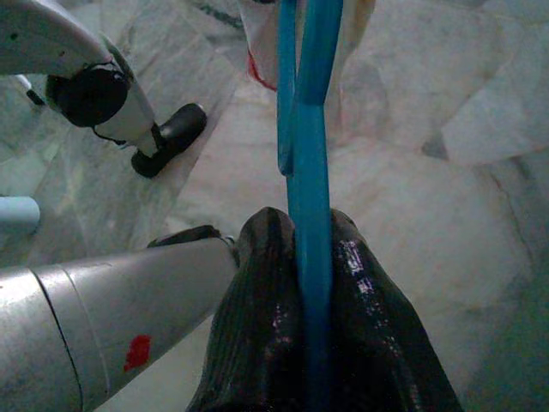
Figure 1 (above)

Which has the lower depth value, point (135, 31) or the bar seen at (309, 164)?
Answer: the bar seen at (309, 164)
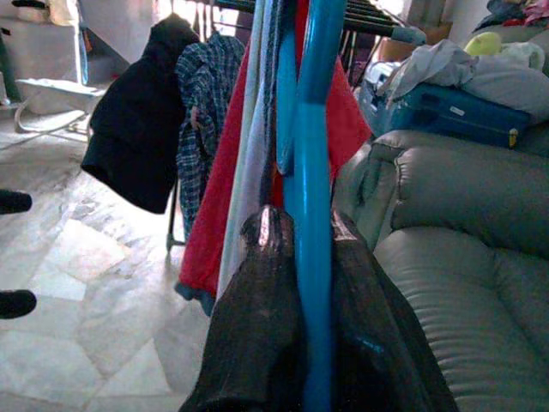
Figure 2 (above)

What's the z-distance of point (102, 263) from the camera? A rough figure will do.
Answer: 43 inches
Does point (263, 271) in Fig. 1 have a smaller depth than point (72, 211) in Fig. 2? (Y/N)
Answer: Y
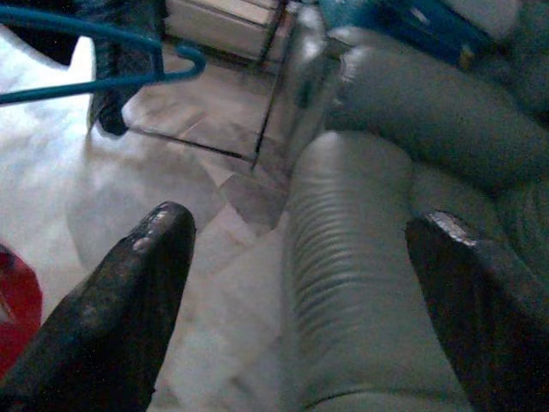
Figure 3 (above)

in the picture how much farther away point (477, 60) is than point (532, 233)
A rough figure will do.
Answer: 11 inches
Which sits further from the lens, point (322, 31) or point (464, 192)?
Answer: point (322, 31)
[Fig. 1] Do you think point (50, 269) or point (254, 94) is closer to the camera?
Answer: point (50, 269)
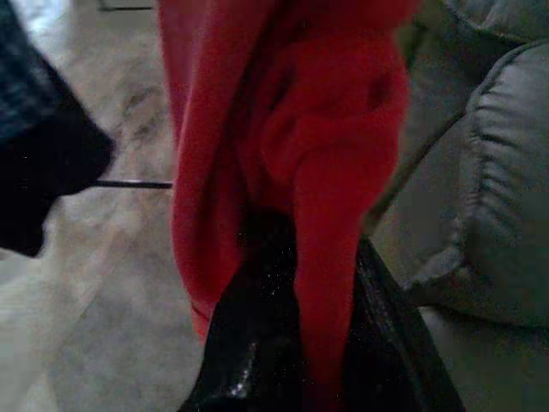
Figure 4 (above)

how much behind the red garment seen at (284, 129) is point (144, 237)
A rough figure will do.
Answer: 25 inches
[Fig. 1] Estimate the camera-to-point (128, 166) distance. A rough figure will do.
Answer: 28 inches
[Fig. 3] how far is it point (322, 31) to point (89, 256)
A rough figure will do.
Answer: 38 inches
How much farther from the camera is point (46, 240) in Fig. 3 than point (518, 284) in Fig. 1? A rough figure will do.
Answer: 8 inches
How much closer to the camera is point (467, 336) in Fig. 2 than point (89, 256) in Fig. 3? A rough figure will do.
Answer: 11 inches
